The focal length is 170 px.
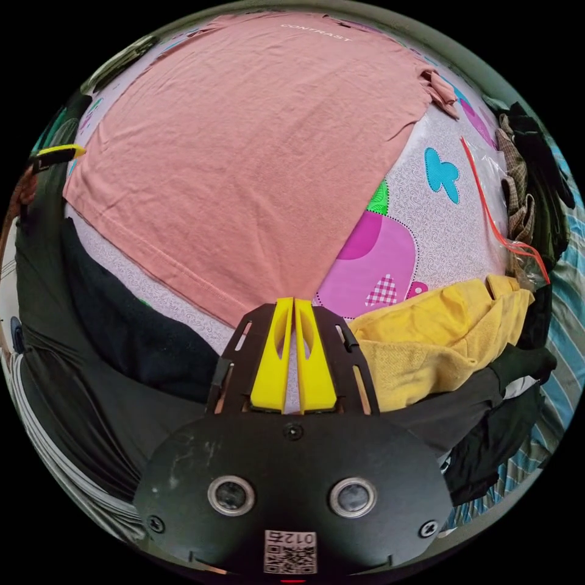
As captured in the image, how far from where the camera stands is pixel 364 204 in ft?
0.534

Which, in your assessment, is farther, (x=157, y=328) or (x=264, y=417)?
(x=157, y=328)

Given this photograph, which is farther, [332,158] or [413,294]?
[413,294]

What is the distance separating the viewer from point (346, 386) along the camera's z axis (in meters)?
0.064

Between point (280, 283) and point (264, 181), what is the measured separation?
11.0 centimetres

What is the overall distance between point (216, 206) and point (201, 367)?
0.199m

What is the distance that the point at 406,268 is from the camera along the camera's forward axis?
187mm

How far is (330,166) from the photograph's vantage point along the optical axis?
0.150 m

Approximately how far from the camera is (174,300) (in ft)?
0.600

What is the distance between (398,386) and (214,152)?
33.6 centimetres

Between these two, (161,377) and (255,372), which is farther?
(161,377)

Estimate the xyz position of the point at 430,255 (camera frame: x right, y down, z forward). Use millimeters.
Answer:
(188, -58, 184)

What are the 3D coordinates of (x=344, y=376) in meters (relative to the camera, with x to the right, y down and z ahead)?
(0.022, 0.034, 0.067)

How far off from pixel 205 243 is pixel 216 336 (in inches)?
4.43

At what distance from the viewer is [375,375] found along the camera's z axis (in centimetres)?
15.6

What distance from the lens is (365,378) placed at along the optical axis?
6.7 centimetres

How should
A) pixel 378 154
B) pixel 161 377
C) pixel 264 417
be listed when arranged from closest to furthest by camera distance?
1. pixel 264 417
2. pixel 378 154
3. pixel 161 377

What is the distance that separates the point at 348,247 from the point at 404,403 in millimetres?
206

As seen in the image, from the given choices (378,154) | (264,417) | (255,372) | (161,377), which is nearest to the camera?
(264,417)

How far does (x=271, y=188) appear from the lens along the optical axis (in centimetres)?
15.4

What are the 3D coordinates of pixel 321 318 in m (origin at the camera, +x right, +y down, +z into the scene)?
(0.017, 0.012, 0.099)

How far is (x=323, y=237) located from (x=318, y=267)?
0.031 m

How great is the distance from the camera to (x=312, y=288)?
0.606ft
